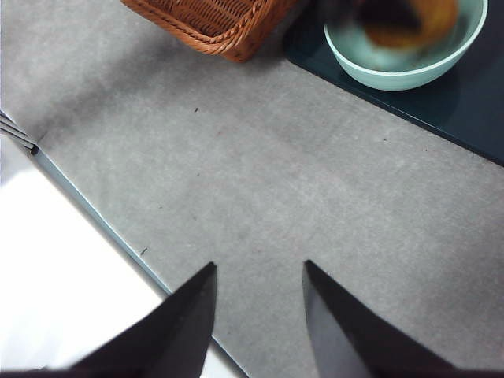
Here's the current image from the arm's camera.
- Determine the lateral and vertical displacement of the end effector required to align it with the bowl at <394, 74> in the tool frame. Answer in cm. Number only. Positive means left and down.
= [-10.1, -5.5]
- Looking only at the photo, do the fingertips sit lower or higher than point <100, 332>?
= higher
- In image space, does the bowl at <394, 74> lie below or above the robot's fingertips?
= above
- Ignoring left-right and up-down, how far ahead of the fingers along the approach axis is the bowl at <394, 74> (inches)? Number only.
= 6.9
